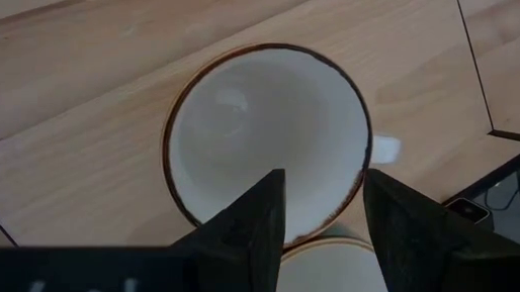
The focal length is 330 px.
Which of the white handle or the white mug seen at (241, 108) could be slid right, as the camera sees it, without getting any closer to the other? The white handle.
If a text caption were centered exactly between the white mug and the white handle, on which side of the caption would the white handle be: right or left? Right.
